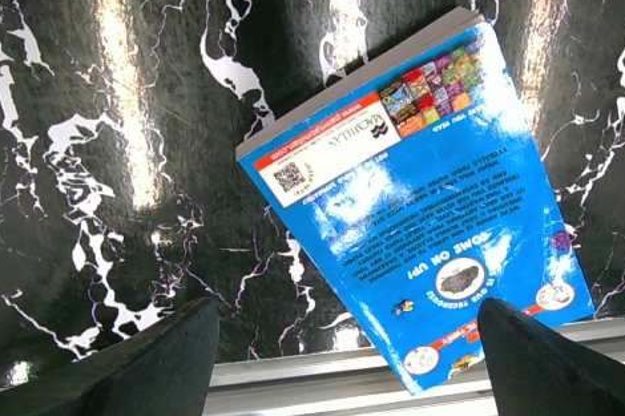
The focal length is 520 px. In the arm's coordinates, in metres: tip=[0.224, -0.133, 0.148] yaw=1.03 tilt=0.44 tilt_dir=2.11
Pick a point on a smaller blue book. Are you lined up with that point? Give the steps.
Smaller blue book: at (406, 177)
Going straight down, the gripper lands at: (303, 170)
Gap right in the picture ≈ 0.052 m
Gap up in the picture ≈ -0.006 m
Picture right, in the arm's axes = (cos(yaw), sin(yaw)) = (cos(1.03), sin(1.03)) = (0.515, 0.857)
Picture up, in the arm's axes = (-sin(yaw), cos(yaw)) = (-0.857, 0.515)
Move = gap right * picture right + gap up * picture up = 0.052 * (0.515, 0.857) + (-0.006) * (-0.857, 0.515) = (0.032, 0.041) m
New position = tip + move = (0.224, -0.133) + (0.032, 0.041) = (0.256, -0.092) m
Distance to move = sqrt(0.032^2 + 0.041^2) = 0.052 m
Lined up (within 0.02 m)? 0.052 >= 0.02, so no
